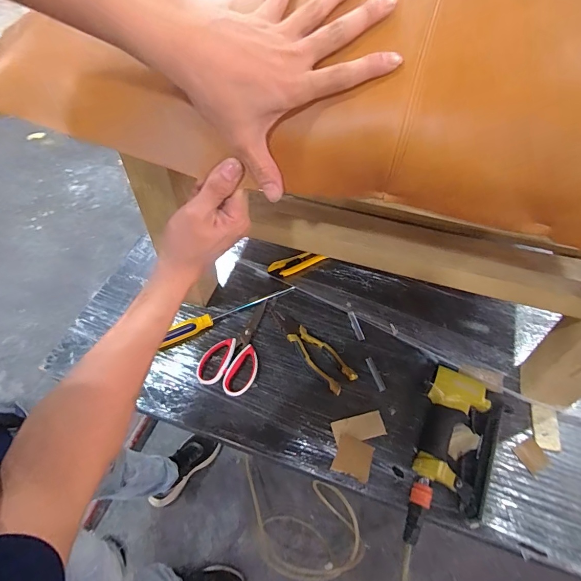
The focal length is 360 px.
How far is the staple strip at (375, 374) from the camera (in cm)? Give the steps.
Edge pixels: (367, 357), (383, 391)
Physical span across the line of sight ≈ 6.5 cm
Span in the image = √((383 - 367)² + (391 - 357)²) = 38 px
Distance from the camera = focal length · physical span / span in the image = 360 · 6.5 / 38 = 61.6 cm
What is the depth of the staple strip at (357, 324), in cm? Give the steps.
Edge pixels: (349, 311), (362, 341)
Physical span across the line of sight ≈ 6.1 cm
Span in the image = √((362 - 349)² + (341 - 311)²) = 33 px
Distance from the camera = focal length · physical span / span in the image = 360 · 6.1 / 33 = 66.5 cm
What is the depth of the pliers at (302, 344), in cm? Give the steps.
Edge pixels: (272, 312), (341, 386)
Physical span across the line of sight ≈ 18.4 cm
Span in the image = √((341 - 272)² + (386 - 312)²) = 101 px
Distance from the camera = focal length · physical span / span in the image = 360 · 18.4 / 101 = 65.6 cm
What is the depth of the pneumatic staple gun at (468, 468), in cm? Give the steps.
Edge pixels: (446, 366), (411, 546)
Physical span across the line of sight ≈ 27.2 cm
Span in the image = √((446 - 411)² + (546 - 366)²) = 183 px
Distance from the camera = focal length · physical span / span in the image = 360 · 27.2 / 183 = 53.5 cm
